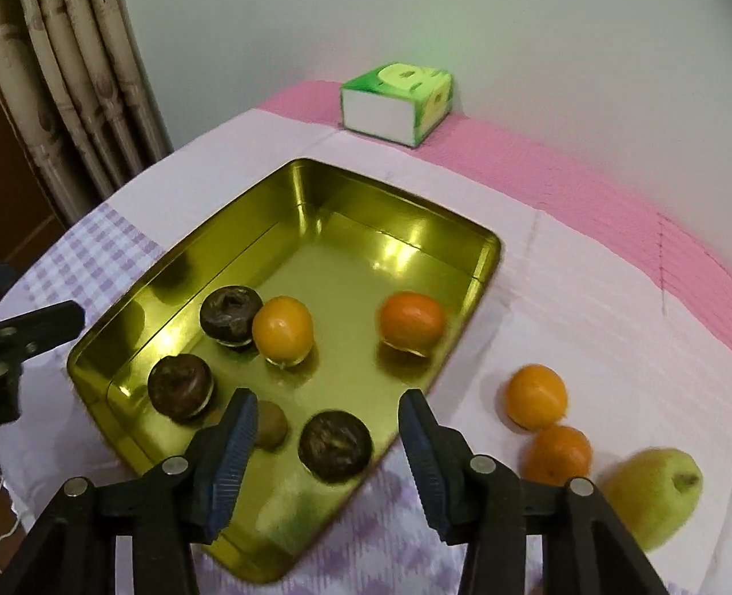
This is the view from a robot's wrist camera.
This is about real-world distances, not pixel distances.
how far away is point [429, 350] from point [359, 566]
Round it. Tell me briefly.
Around 5 in, point to point.
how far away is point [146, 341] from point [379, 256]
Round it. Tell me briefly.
Around 7 in, point to point.
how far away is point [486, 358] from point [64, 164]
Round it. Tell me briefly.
Around 43 in, point to point.
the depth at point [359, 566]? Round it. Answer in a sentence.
I'd say 5 in.
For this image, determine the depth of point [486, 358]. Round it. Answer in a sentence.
I'd say 8 in.
